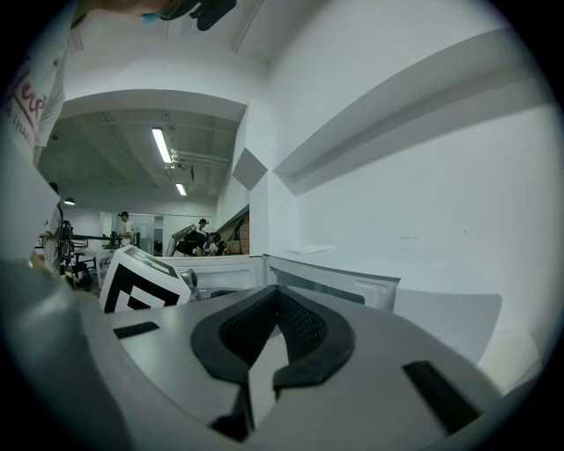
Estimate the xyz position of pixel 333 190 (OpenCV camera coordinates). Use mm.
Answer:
(250, -150, 611)

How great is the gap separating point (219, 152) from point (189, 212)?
2987 millimetres

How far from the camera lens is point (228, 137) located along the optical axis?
8.180ft

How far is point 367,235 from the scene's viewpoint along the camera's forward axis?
18.09 inches

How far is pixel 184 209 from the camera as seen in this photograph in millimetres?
4525

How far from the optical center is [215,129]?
2183 mm

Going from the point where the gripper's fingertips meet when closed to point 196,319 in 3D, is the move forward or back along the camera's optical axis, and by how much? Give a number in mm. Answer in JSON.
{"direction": "back", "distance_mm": 56}

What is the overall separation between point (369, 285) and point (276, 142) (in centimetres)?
90.6

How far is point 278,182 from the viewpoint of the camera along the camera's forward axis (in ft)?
2.71

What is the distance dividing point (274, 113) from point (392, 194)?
3.200 ft

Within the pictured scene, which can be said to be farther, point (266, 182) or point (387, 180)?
point (266, 182)

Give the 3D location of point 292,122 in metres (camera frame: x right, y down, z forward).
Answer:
(0.056, -0.549, 0.638)

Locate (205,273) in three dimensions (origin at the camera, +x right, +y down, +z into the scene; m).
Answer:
(-0.208, 0.143, 0.320)

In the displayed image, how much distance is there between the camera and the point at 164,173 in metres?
3.70

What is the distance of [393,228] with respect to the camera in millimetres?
376

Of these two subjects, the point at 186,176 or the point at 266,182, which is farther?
the point at 186,176

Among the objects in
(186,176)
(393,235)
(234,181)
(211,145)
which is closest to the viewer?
(393,235)

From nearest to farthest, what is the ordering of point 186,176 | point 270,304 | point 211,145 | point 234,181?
point 270,304 → point 234,181 → point 211,145 → point 186,176

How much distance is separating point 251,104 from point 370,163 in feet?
3.22

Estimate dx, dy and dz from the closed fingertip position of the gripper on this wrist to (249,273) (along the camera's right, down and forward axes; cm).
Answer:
(-8.7, 10.0, 26.1)

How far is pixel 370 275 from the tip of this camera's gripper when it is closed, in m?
0.12

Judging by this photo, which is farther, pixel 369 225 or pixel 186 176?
pixel 186 176

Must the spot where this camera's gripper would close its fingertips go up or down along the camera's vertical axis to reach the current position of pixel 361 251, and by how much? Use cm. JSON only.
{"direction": "down", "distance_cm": 6.7}

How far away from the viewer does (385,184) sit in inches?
15.70

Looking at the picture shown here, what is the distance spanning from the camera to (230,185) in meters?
2.60

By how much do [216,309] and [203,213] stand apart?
5.68 meters

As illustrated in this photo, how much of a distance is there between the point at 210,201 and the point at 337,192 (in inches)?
214.84
